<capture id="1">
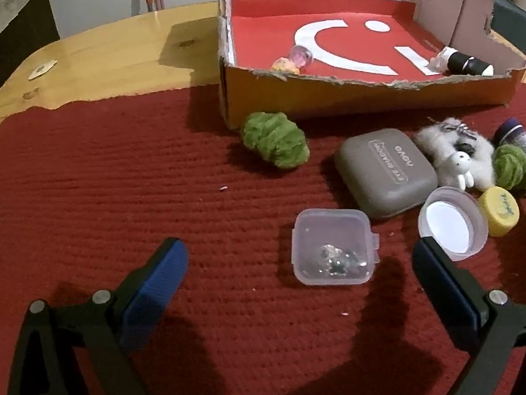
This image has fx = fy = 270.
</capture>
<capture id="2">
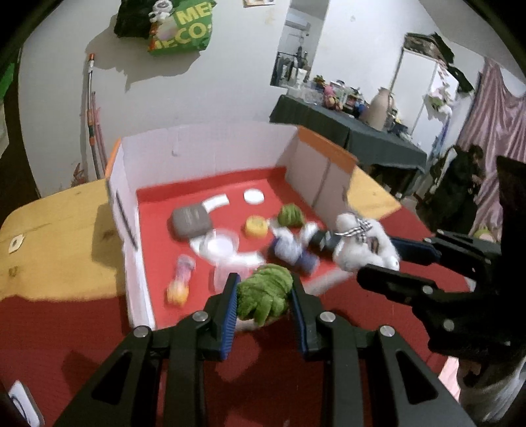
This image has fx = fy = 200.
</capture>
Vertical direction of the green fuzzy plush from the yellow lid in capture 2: down
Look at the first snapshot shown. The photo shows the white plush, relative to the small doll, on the right.
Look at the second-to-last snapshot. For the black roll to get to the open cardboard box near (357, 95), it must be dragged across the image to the left.
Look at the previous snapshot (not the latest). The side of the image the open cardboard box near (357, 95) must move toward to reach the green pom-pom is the left.
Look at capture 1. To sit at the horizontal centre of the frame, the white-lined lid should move left.
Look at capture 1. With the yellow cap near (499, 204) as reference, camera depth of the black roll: farther.
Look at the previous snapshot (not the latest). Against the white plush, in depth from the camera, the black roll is farther.
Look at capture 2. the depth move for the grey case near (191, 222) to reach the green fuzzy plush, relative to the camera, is closer
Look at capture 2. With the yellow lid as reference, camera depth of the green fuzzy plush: closer.
